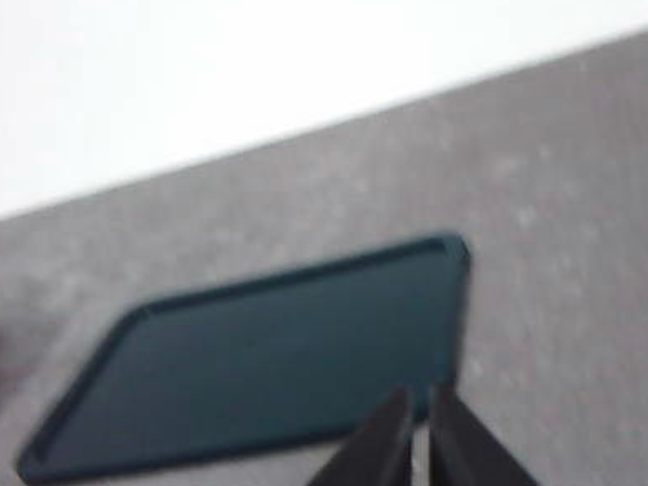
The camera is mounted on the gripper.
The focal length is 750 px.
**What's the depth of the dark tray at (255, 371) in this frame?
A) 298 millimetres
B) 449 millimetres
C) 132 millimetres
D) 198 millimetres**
B) 449 millimetres

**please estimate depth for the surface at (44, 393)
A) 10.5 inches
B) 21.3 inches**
B) 21.3 inches

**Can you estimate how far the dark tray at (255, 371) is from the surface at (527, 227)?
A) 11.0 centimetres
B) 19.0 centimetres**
B) 19.0 centimetres

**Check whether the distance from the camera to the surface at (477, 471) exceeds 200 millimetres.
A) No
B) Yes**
A) No

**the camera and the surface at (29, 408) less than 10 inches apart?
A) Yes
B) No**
B) No

